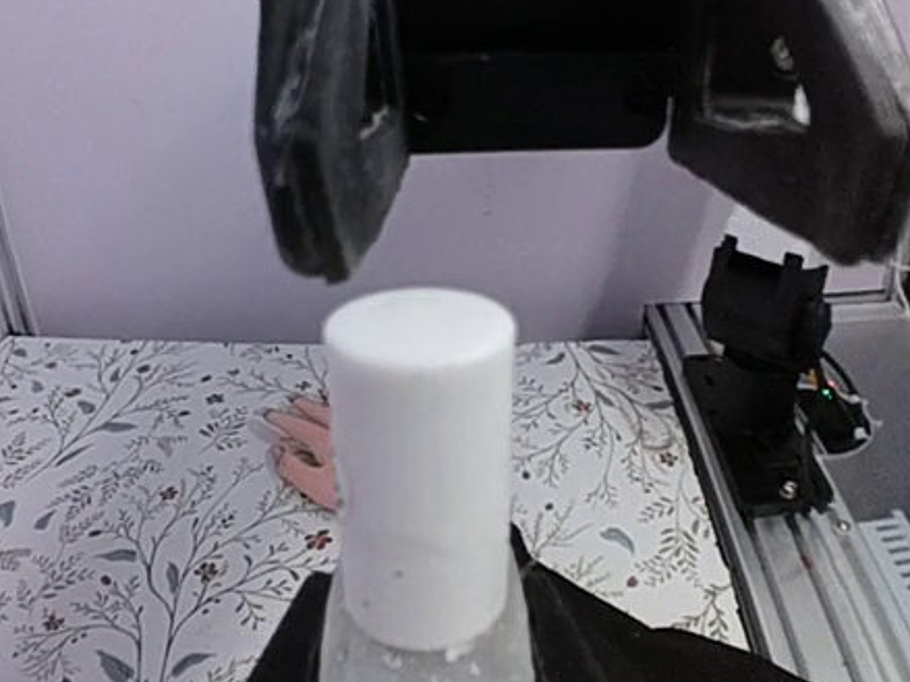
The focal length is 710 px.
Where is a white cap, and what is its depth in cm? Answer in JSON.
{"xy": [417, 357], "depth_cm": 4.9}
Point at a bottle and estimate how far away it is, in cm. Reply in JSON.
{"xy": [425, 670], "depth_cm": 5.7}
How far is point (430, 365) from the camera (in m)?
0.049
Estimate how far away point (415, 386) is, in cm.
4.9
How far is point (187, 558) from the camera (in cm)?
41.3
